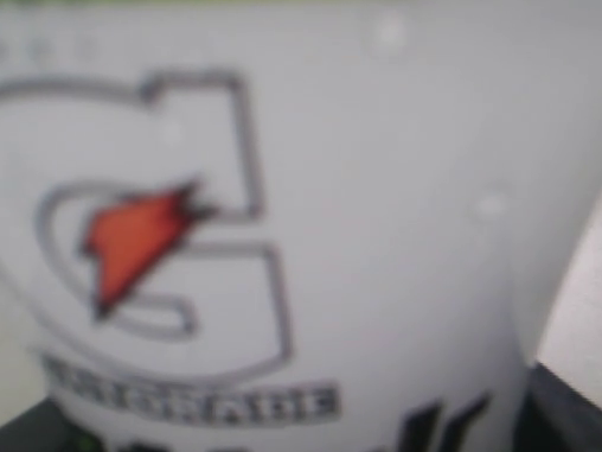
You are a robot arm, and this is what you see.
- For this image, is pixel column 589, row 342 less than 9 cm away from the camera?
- no
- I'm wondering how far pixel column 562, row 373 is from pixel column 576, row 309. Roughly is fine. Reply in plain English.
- I'd say 3 cm.
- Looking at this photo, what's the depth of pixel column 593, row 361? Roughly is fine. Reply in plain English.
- It's roughly 18 cm from the lens.
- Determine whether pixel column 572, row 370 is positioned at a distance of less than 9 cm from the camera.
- no
